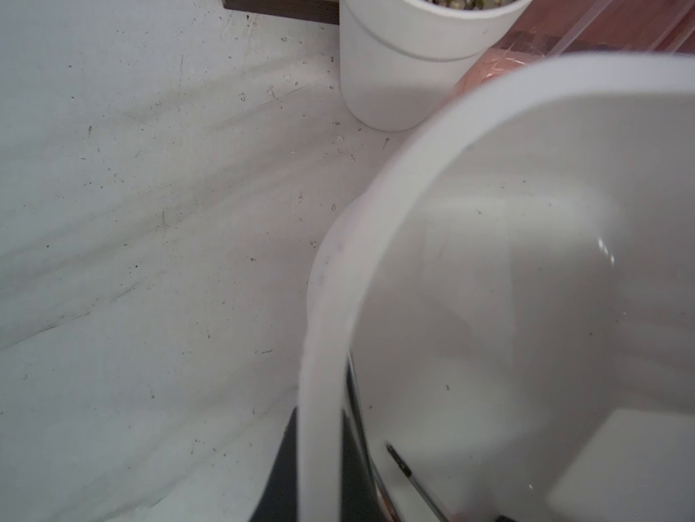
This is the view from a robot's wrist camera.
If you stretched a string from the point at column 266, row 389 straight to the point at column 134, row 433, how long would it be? 7.1 cm
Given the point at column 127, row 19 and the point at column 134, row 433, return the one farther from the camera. The point at column 127, row 19
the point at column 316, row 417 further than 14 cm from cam No
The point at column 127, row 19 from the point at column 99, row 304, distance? 19.0 cm
